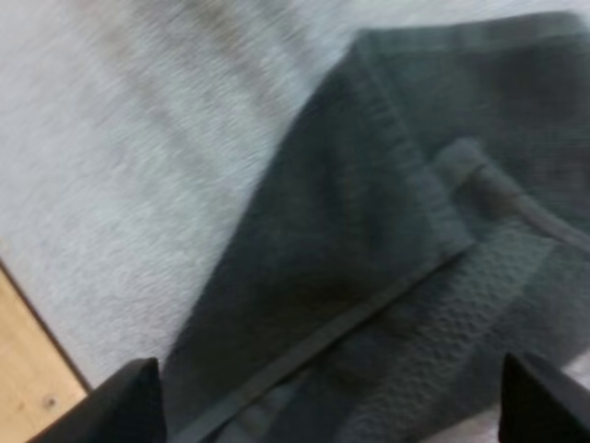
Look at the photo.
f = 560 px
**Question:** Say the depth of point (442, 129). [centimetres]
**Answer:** 29.8 centimeters

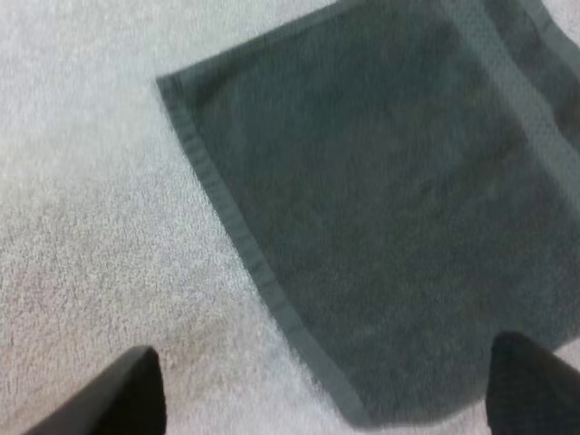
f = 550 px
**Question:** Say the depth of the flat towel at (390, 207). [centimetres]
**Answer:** 37.0 centimeters

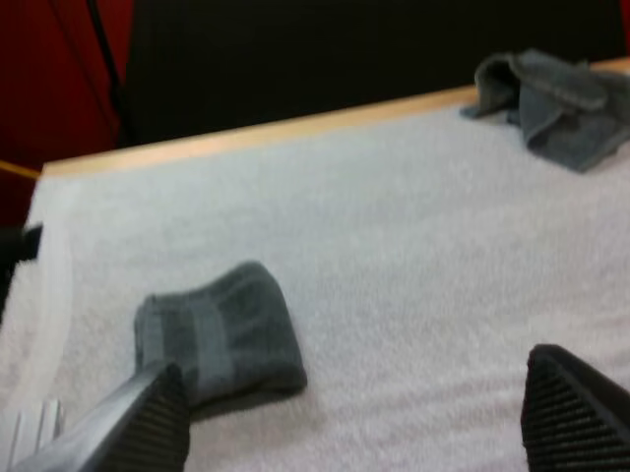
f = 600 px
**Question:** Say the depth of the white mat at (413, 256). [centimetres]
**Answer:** 63.7 centimeters

